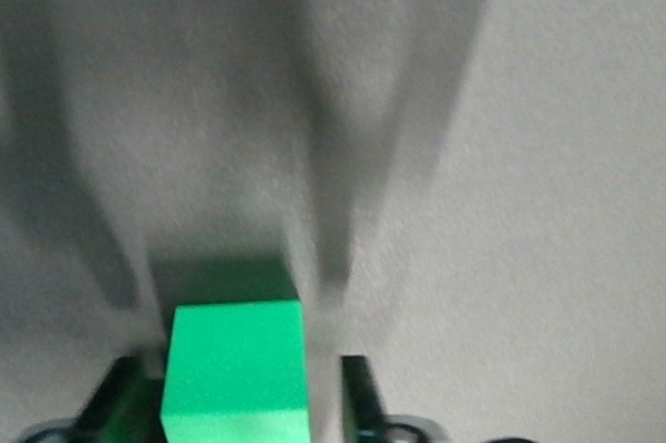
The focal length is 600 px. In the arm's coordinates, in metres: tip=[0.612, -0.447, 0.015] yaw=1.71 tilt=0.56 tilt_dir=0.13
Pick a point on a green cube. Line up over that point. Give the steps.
Green cube: pixel (235, 405)
Spot straight below the gripper: (242, 413)
Gap right in the picture ~ 0.001 m
Gap up in the picture ~ 0.031 m
Picture right, in the arm's axes = (cos(yaw), sin(yaw)) = (cos(1.71), sin(1.71)) = (-0.139, 0.990)
Picture up, in the arm's axes = (-sin(yaw), cos(yaw)) = (-0.990, -0.139)
Move = gap right * picture right + gap up * picture up = 0.001 * (-0.139, 0.990) + 0.031 * (-0.990, -0.139) = (-0.031, -0.003) m
Target = tip + move = (0.612, -0.447) + (-0.031, -0.003) = (0.581, -0.450) m
Distance to move = sqrt((-0.031)**2 + (-0.003)**2) = 0.031 m
Lined up to begin with (within 0.02 m)? 0.031 >= 0.02, so no
